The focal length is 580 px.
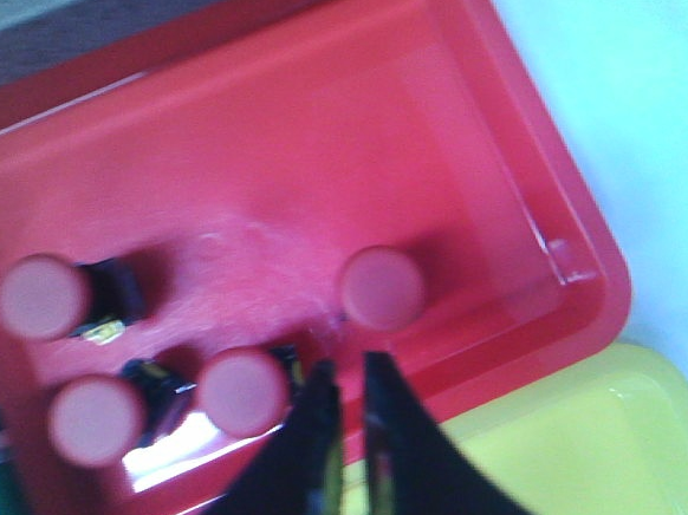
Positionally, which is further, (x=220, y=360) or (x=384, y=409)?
(x=220, y=360)

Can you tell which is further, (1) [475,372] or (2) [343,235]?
(2) [343,235]

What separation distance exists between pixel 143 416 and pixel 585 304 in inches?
8.54

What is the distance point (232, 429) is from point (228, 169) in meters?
0.147

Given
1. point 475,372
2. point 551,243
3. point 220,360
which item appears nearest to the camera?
point 220,360

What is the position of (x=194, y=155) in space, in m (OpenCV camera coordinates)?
(-0.084, -0.057, 0.325)

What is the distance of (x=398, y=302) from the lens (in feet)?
0.800

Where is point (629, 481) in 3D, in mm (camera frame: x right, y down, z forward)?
(146, 114, 302)

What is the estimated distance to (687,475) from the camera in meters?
0.298

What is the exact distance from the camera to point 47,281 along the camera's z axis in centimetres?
24.5

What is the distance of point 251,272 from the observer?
1.046 feet

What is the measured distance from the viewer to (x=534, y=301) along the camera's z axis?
314 mm

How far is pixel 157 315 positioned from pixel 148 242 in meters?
0.040

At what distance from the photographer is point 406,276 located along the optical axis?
245 millimetres

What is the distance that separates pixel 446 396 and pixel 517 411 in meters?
0.045

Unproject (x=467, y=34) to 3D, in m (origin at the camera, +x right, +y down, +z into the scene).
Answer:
(0.066, -0.119, 0.309)

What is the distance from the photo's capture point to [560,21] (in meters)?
0.330

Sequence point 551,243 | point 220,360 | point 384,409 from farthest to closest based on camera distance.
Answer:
point 551,243 → point 220,360 → point 384,409

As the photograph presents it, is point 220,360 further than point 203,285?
No

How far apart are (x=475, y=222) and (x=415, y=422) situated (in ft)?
0.801

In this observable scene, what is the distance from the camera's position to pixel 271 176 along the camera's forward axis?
1.061 feet

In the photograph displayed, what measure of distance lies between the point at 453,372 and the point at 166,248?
0.167 meters

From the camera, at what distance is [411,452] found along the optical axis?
0.257 ft
